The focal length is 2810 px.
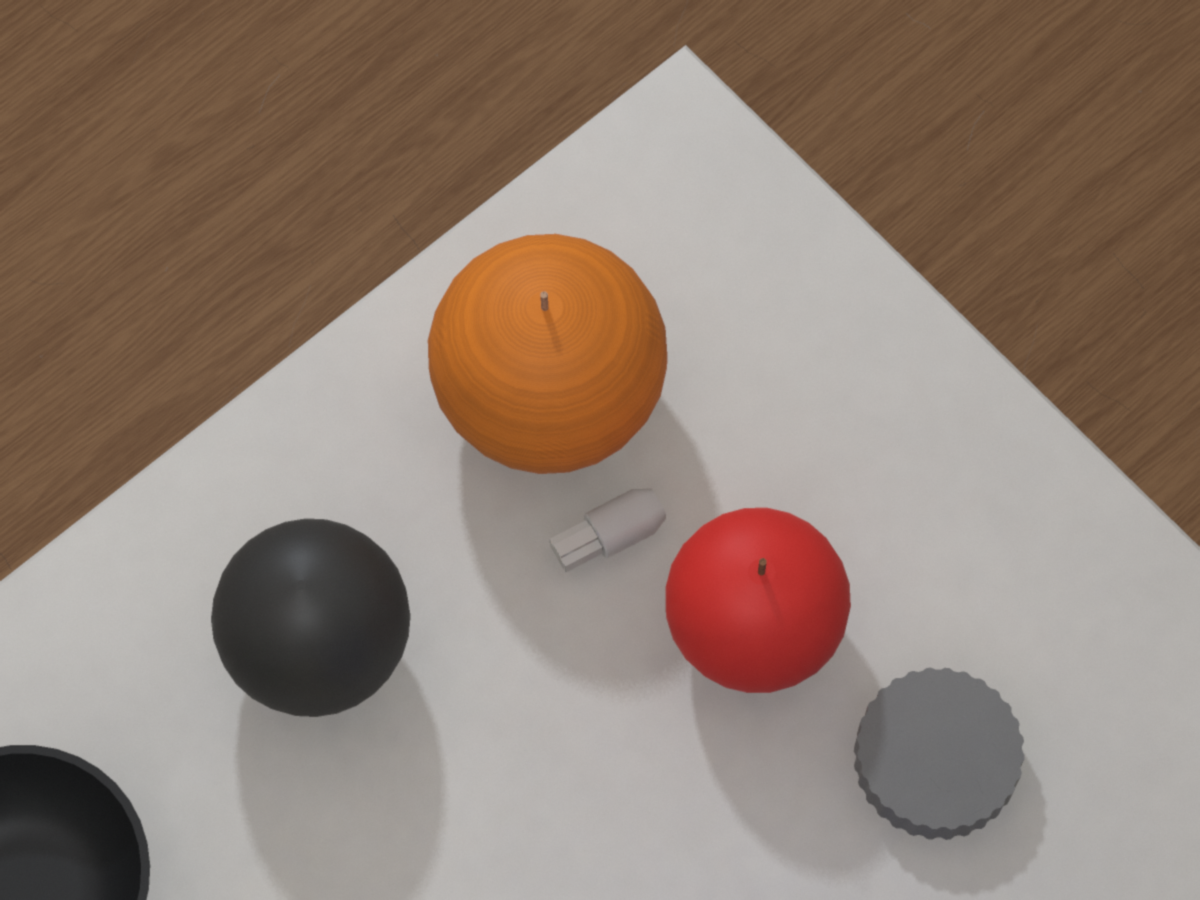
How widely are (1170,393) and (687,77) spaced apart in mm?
834

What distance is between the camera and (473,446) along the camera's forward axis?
0.971 metres

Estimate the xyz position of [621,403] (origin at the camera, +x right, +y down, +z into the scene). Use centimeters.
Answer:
(0.7, -1.6, 95.1)

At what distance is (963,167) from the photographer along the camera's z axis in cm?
188.0

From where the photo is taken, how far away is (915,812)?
941mm

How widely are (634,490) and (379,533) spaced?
0.301ft

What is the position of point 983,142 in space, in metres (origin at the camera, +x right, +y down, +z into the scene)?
(0.257, -0.206, 1.887)

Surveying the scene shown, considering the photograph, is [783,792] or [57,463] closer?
[783,792]

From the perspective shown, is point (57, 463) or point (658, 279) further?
point (57, 463)

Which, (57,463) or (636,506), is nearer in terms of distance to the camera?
(636,506)

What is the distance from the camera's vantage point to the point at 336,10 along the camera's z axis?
192.8cm

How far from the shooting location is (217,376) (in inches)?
71.94

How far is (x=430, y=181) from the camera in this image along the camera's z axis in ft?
6.164

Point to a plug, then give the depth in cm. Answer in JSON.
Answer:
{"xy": [610, 528], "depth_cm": 98.0}

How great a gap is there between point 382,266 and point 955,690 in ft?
3.147

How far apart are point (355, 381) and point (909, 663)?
0.223 metres

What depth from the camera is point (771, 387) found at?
1014mm

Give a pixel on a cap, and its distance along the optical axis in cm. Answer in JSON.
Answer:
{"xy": [938, 753], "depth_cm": 94.8}

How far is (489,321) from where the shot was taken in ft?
3.097
